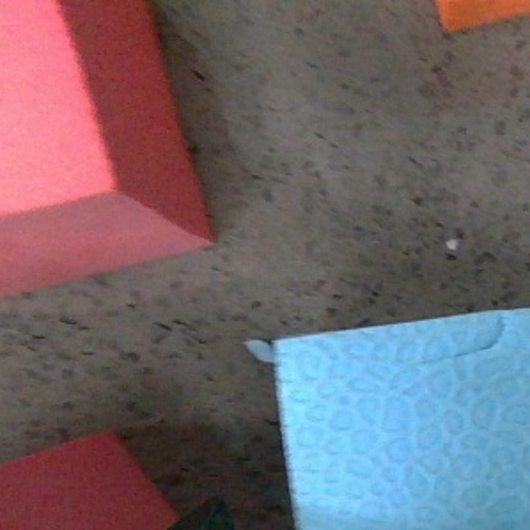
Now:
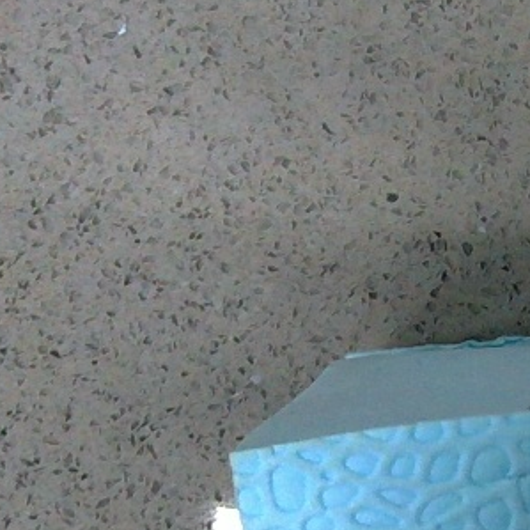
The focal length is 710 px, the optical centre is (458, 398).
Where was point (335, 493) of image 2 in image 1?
moved
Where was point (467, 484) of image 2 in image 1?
moved
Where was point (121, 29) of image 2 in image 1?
out of view
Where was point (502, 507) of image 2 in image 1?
moved
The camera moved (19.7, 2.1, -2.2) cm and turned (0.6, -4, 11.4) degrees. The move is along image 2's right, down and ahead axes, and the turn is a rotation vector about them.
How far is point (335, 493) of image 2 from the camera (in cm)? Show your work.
Same point in image 1: it moved, so can't triangulate
Depth: about 6.6 cm
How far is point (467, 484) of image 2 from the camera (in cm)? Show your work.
Same point in image 1: it moved, so can't triangulate
Depth: about 6.5 cm
